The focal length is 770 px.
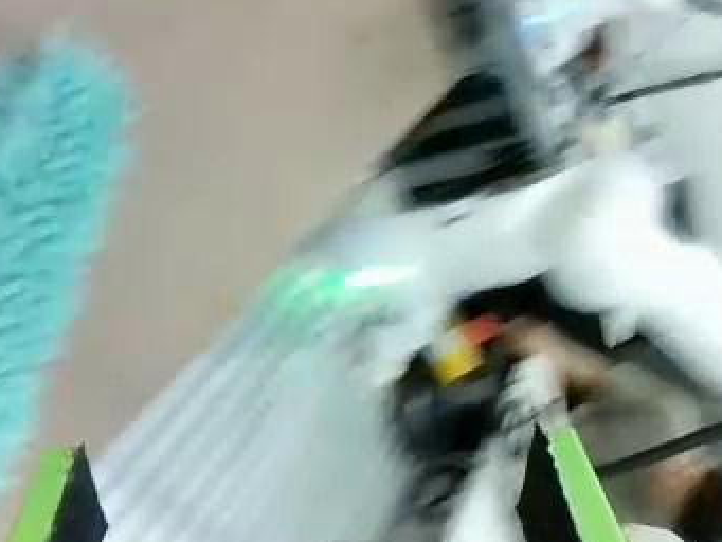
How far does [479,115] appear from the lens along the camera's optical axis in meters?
2.534

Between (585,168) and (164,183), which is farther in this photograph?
(585,168)

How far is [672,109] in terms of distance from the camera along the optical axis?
3338 mm

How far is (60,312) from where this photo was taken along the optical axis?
0.426 meters

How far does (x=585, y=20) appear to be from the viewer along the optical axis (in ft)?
6.018

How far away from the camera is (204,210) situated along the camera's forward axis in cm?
58.8

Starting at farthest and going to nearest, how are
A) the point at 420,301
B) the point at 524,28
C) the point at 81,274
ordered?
1. the point at 524,28
2. the point at 420,301
3. the point at 81,274

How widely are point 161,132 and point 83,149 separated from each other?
11.5 centimetres

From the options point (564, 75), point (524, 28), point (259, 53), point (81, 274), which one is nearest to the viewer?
point (81, 274)

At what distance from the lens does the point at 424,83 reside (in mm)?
957

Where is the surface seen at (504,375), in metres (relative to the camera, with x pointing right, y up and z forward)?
(0.232, -0.168, 1.213)

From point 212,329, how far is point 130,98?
0.186m

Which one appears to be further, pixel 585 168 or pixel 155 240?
pixel 585 168

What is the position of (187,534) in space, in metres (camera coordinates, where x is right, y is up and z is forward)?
(-0.169, -0.261, 0.715)

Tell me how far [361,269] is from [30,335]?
0.605m

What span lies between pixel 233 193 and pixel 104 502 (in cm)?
29.6

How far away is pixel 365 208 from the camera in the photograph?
1024mm

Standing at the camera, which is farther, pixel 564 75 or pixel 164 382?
pixel 564 75

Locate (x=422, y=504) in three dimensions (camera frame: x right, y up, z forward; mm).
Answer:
(94, -348, 1109)

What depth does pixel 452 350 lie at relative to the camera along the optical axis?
1.105 metres

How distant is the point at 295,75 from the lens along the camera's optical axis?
0.712 meters

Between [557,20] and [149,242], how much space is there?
1.595m

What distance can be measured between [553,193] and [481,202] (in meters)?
0.092
